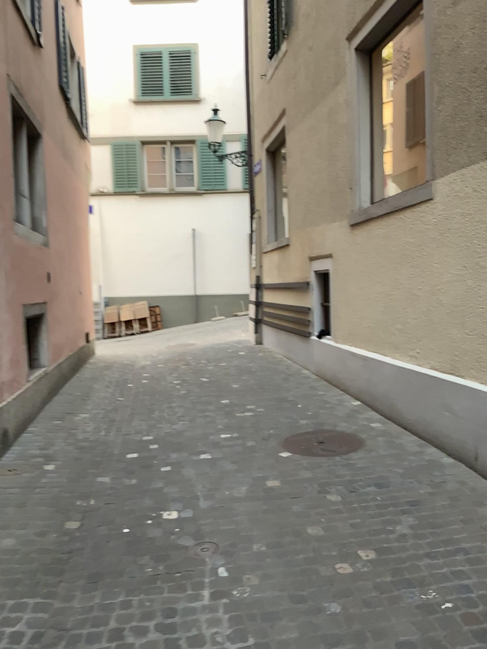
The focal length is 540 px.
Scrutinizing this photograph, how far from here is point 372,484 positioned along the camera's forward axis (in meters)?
3.68

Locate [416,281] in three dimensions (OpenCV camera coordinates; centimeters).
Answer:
(145, -35, 461)

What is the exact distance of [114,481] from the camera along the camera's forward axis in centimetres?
395

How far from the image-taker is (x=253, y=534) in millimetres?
3090

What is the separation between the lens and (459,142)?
395cm

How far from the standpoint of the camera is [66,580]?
8.88 feet

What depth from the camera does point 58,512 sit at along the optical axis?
344 cm

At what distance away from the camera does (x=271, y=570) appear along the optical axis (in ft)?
8.93

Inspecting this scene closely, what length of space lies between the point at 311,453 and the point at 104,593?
2156 mm

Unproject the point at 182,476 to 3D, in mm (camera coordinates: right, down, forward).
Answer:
(-457, 1139, 4020)

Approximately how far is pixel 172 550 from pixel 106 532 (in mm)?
475

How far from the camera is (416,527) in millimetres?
3061

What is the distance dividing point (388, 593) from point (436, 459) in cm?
181

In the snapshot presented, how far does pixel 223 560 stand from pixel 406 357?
2733 mm

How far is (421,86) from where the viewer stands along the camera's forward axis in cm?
469

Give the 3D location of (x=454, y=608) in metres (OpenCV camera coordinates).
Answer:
(0.91, 1.24, 2.36)
